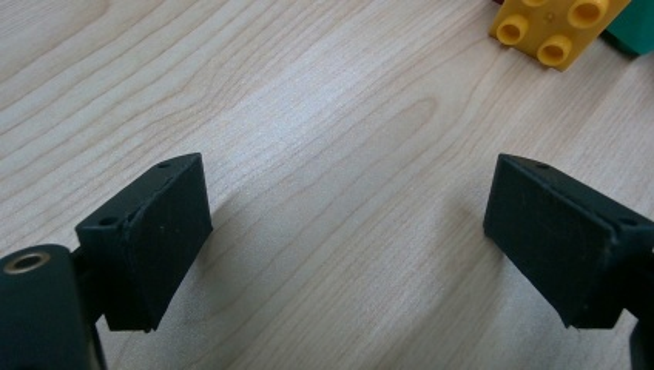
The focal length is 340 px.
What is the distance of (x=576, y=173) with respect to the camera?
0.353 feet

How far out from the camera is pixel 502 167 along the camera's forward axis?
8.1 centimetres

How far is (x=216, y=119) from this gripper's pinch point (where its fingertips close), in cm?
4.6

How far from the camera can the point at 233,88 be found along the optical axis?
0.12 meters

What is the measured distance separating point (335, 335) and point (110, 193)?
0.261 ft

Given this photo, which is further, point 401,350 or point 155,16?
point 155,16

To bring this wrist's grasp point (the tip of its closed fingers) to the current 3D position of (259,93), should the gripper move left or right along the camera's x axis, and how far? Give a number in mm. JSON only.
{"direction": "left", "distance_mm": 28}

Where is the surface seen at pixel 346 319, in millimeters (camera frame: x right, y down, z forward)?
(5, 36, 89)

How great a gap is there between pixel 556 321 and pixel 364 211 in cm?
5.9

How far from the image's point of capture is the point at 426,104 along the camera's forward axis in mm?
118

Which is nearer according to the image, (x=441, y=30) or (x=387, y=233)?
(x=387, y=233)

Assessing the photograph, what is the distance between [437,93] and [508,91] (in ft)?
0.09

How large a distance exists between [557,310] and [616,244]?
0.062ft

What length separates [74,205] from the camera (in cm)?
10.1

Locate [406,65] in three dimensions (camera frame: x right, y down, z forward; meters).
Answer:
(0.030, -0.045, 0.124)

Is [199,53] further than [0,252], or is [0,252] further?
[199,53]

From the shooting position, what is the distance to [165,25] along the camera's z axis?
0.13m

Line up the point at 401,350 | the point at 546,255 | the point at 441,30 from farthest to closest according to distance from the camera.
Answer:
the point at 441,30 > the point at 401,350 > the point at 546,255

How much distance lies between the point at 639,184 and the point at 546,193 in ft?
0.23

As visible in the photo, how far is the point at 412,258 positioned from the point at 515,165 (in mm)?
37

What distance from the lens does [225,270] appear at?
0.309 feet

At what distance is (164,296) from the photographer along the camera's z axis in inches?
2.49

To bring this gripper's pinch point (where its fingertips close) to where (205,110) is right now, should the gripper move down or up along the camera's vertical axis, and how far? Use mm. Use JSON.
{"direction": "up", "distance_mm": 21}

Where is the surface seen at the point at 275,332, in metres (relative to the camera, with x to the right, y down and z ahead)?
(-0.014, 0.039, 0.088)

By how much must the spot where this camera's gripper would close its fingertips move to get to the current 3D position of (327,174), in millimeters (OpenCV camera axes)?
(-4, 1, -2)

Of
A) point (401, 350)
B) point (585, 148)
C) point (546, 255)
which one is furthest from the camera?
point (585, 148)

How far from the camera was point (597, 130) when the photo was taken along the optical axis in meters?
0.11
